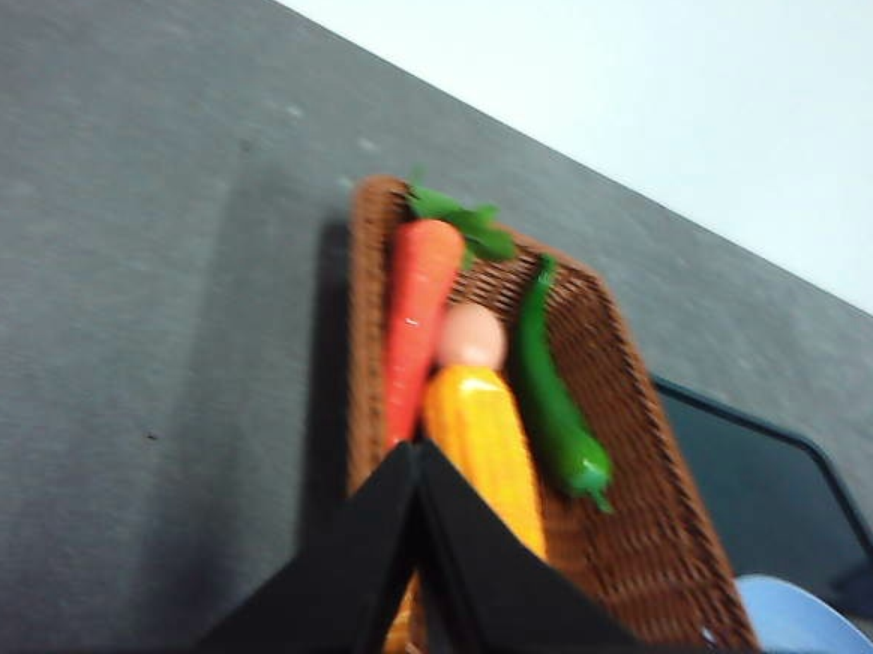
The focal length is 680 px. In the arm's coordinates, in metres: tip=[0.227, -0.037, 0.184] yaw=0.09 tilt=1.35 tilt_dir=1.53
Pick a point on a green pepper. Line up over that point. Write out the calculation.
Green pepper: at (555, 405)
Where the gripper would land: below the picture
Error right in the picture: about 0.157 m
Error up in the picture: about 0.200 m
Picture right, in the arm's axes = (cos(yaw), sin(yaw)) = (cos(0.09), sin(0.09)) = (0.996, 0.090)
Picture up, in the arm's axes = (-sin(yaw), cos(yaw)) = (-0.090, 0.996)
Move = error right * picture right + error up * picture up = 0.157 * (0.996, 0.090) + 0.200 * (-0.090, 0.996) = (0.138, 0.213) m
New position = tip + move = (0.227, -0.037) + (0.138, 0.213) = (0.365, 0.176) m
Distance to move = sqrt(0.138^2 + 0.213^2) = 0.254 m
Lined up before the move (within 0.02 m)? 0.254 >= 0.02, so no
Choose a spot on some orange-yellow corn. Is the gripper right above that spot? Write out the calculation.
Orange-yellow corn: at (482, 446)
Where the gripper would land: below the picture
Error right in the picture: about 0.092 m
Error up in the picture: about 0.129 m
Picture right, in the arm's axes = (cos(yaw), sin(yaw)) = (cos(0.09), sin(0.09)) = (0.996, 0.090)
Picture up, in the arm's axes = (-sin(yaw), cos(yaw)) = (-0.090, 0.996)
Move = error right * picture right + error up * picture up = 0.092 * (0.996, 0.090) + 0.129 * (-0.090, 0.996) = (0.080, 0.137) m
New position = tip + move = (0.227, -0.037) + (0.080, 0.137) = (0.307, 0.100) m
Distance to move = sqrt(0.080^2 + 0.137^2) = 0.159 m
Lined up (within 0.02 m)? 0.159 >= 0.02, so no
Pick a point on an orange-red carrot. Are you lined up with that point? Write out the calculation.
Orange-red carrot: at (419, 318)
Where the gripper would land: below the picture
Error right in the picture: about 0.060 m
Error up in the picture: about 0.206 m
Picture right, in the arm's axes = (cos(yaw), sin(yaw)) = (cos(0.09), sin(0.09)) = (0.996, 0.090)
Picture up, in the arm's axes = (-sin(yaw), cos(yaw)) = (-0.090, 0.996)
Move = error right * picture right + error up * picture up = 0.060 * (0.996, 0.090) + 0.206 * (-0.090, 0.996) = (0.041, 0.211) m
New position = tip + move = (0.227, -0.037) + (0.041, 0.211) = (0.268, 0.174) m
Distance to move = sqrt(0.041^2 + 0.211^2) = 0.215 m
Lined up (within 0.02 m)? 0.215 >= 0.02, so no
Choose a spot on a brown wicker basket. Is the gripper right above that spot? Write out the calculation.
Brown wicker basket: at (632, 431)
Where the gripper would land: below the picture
Error right in the picture: about 0.200 m
Error up in the picture: about 0.190 m
Picture right, in the arm's axes = (cos(yaw), sin(yaw)) = (cos(0.09), sin(0.09)) = (0.996, 0.090)
Picture up, in the arm's axes = (-sin(yaw), cos(yaw)) = (-0.090, 0.996)
Move = error right * picture right + error up * picture up = 0.200 * (0.996, 0.090) + 0.190 * (-0.090, 0.996) = (0.182, 0.207) m
New position = tip + move = (0.227, -0.037) + (0.182, 0.207) = (0.409, 0.170) m
Distance to move = sqrt(0.182^2 + 0.207^2) = 0.276 m
Lined up (within 0.02 m)? 0.276 >= 0.02, so no
